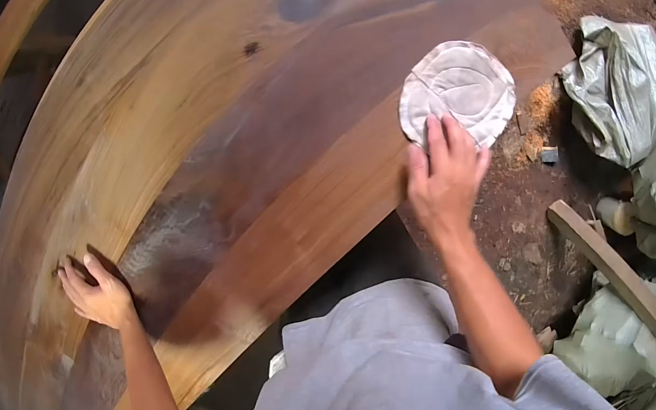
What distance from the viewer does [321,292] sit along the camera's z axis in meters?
0.638

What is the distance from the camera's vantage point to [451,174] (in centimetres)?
39.1

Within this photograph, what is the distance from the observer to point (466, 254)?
381 millimetres

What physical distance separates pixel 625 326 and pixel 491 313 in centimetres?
117.7

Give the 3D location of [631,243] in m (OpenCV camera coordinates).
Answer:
(1.641, 0.133, 1.253)

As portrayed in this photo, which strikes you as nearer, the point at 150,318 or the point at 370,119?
the point at 370,119

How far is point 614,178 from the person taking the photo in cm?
126.6

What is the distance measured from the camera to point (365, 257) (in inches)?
25.34

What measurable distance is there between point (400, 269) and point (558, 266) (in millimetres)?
1406

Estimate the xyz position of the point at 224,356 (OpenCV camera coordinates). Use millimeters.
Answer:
(-190, 250, 515)

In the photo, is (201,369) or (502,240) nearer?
(201,369)

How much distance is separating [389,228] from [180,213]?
38.7cm

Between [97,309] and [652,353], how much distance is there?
1.786 metres

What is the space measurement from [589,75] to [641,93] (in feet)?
0.947

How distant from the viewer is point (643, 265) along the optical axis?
1.224 metres

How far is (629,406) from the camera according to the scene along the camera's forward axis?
35.08 inches

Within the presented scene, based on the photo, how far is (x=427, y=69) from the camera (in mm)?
403

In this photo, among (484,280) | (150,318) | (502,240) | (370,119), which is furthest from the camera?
(502,240)

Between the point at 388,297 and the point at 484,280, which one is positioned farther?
the point at 388,297

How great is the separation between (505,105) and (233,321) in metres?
0.526

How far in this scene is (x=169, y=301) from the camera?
1.558 feet

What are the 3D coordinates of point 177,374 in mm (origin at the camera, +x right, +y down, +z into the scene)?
(-298, 295, 519)

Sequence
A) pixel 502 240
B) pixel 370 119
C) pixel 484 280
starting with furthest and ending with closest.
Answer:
pixel 502 240 → pixel 370 119 → pixel 484 280
